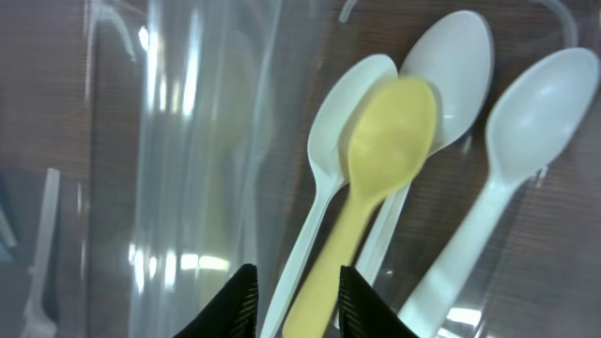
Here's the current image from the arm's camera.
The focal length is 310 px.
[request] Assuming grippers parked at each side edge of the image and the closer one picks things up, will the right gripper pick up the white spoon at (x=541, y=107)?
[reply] yes
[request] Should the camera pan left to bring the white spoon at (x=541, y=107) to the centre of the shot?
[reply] no
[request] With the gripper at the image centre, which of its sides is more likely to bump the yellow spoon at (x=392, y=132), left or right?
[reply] right
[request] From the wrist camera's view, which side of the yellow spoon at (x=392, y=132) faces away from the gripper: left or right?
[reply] right
